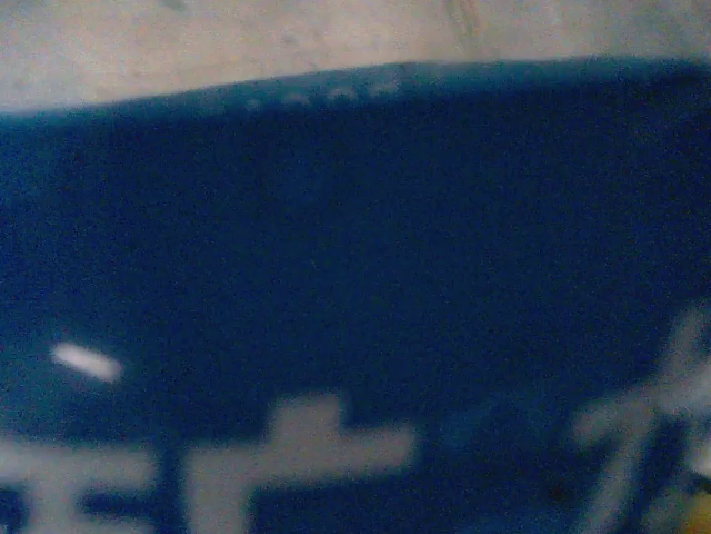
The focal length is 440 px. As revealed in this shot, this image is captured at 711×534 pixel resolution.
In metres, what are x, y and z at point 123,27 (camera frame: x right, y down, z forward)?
(-0.079, -0.083, 0.146)

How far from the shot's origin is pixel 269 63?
14.6 centimetres

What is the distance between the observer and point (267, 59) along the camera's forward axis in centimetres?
14.6

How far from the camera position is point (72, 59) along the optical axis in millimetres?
149

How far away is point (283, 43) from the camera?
145 millimetres

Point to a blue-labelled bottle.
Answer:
(334, 278)

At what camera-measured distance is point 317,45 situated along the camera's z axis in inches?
5.67

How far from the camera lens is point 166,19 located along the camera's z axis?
5.69 inches

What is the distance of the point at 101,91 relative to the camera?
151mm

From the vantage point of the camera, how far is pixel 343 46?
14.4cm

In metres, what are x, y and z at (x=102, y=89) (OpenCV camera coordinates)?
(-0.089, -0.064, 0.151)
